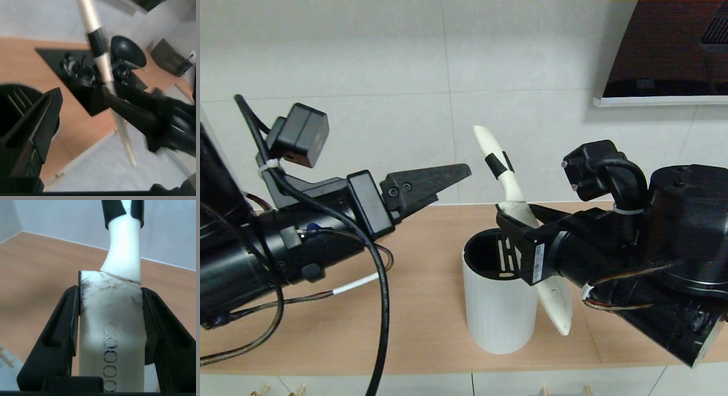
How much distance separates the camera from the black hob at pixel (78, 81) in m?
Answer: 0.87
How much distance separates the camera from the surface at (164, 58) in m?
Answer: 1.71
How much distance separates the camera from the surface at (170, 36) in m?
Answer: 1.93
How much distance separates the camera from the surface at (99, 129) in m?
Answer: 0.73
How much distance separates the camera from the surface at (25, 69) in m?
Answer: 0.72
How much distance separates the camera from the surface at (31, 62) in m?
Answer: 0.77
